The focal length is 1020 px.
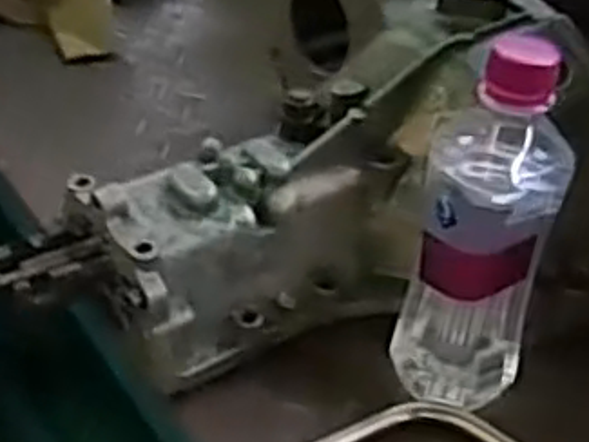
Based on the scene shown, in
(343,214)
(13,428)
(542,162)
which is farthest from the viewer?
(13,428)

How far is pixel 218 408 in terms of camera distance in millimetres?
548

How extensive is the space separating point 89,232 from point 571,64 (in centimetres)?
29.7

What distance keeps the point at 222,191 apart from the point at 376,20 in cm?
15.7

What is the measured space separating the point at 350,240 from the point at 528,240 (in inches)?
5.23

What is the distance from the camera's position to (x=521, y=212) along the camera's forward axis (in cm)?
48.5

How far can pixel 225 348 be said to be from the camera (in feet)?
1.833

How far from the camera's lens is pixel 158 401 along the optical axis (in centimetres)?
54.9

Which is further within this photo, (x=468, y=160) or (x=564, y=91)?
(x=564, y=91)

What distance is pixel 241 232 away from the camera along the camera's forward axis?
55.6cm

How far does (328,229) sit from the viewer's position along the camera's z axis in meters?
0.595

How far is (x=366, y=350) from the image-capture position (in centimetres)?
58.8

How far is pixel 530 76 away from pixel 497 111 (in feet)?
0.068

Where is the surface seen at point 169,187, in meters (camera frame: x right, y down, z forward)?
(-0.070, -0.019, 0.568)

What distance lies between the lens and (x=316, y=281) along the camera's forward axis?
1.955ft

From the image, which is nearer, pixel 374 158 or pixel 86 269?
pixel 86 269

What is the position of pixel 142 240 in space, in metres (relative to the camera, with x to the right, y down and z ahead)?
(-0.079, 0.010, 0.528)

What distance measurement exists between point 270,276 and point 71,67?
377 mm

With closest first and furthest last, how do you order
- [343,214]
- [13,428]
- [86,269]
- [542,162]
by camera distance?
[542,162] → [86,269] → [343,214] → [13,428]

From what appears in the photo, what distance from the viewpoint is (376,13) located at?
641 millimetres

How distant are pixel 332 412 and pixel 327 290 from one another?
0.073 metres

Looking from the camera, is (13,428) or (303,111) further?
(13,428)

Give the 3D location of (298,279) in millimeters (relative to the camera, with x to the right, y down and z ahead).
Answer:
(2, 34, 590)
